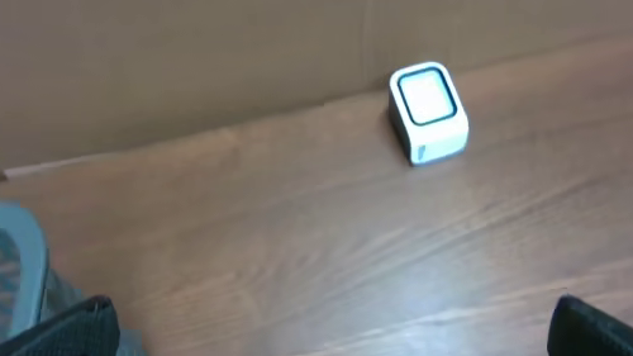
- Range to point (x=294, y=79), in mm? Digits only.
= 659
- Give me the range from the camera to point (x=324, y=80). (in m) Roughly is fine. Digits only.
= 0.67
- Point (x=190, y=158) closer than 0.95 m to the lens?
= yep
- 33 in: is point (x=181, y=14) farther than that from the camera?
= nope
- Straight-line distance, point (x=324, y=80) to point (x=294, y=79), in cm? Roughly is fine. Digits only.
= 5
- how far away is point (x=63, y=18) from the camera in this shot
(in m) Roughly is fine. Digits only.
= 0.51
